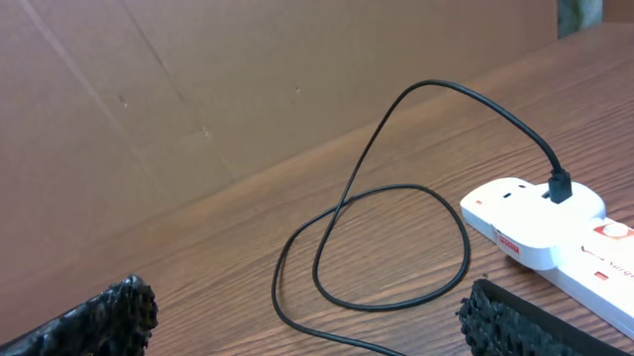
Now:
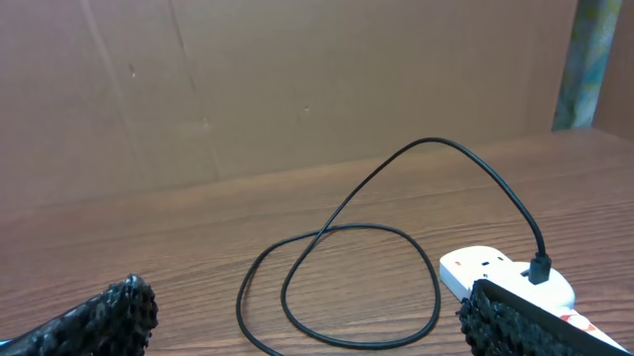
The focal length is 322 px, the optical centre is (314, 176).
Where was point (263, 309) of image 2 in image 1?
[298, 293]
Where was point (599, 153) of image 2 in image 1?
[616, 48]
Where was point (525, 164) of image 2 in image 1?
[535, 83]
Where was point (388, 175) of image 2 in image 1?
[395, 133]
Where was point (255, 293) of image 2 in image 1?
[288, 280]
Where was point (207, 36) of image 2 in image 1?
[181, 46]
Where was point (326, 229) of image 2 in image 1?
[343, 203]
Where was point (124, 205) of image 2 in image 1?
[154, 229]
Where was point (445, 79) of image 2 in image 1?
[429, 19]
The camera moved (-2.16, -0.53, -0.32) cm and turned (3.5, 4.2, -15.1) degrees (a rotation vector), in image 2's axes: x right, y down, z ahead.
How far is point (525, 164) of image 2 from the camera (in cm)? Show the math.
In image 1: (535, 83)
Lens distortion: small
Without the rotation = (535, 83) rotated by (-3.5, -4.2, 15.1) degrees = (513, 162)
Parallax in x = 513 - 525 = -12 px
Pixels from centre = 513 - 314 = 199 px
Depth = (focal length * move right - pixels from centre * move ahead) / parallax = (322 * (-2.16) - 199 * (-0.32)) / (-12) = (-695.52 - (-63.68)) / (-12) = -631.84 / (-12) = 52.7 cm
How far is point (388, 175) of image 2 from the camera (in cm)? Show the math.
In image 1: (395, 133)
Lens distortion: small
Without the rotation = (395, 133) rotated by (-3.5, -4.2, 15.1) degrees = (376, 172)
Parallax in x = 376 - 388 = -12 px
Pixels from centre = 376 - 314 = 62 px
Depth = (focal length * move right - pixels from centre * move ahead) / parallax = (322 * (-2.16) - 62 * (-0.32)) / (-12) = (-695.52 - (-19.84)) / (-12) = -675.68 / (-12) = 56.3 cm
